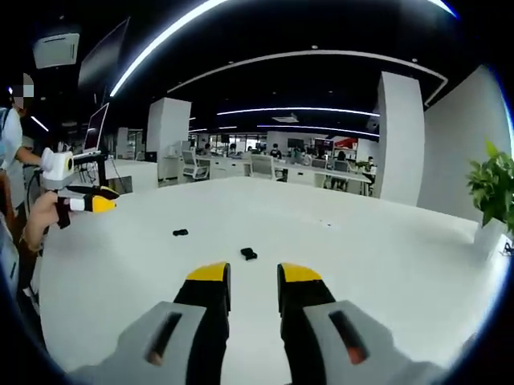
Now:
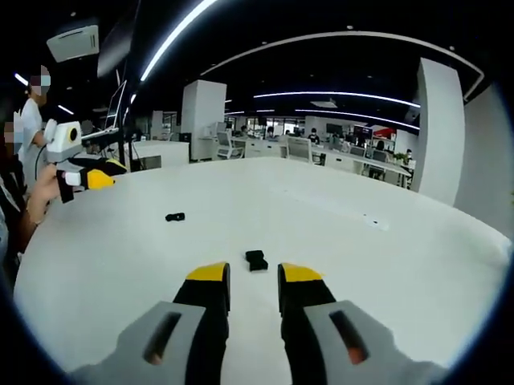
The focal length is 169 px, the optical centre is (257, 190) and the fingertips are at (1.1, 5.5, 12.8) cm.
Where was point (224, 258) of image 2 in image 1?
[224, 259]
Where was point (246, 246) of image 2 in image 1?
[240, 246]
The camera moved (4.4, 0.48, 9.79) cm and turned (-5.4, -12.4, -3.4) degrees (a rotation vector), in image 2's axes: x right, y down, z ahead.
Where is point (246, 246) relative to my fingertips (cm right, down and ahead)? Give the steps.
Match in image 1: (240, 246)
Lens distortion: small
Corrected for the turn = (240, 246) rotated by (5.4, 12.4, 3.4) degrees = (274, 229)
Parallax in x = 274 - 246 = 28 px
Pixels from centre = 274 - 257 = 17 px
Depth = (focal length * move right - pixels from centre * move ahead) / parallax = (169 * 4.4 - 17 * 9.79) / 28 = (743.6 - 166.43) / 28 = 577.17 / 28 = 20.6 cm
Right of the camera ≈ -1.3 cm
Down from the camera ≈ 7.1 cm
From the fingertips = (right, down, depth) - fingertips = (-1.3, 7.1, 20.6) - (1.1, 5.5, 12.8) = (-2.4, 1.6, 7.8) cm
Is that point where the fingertips would close? no
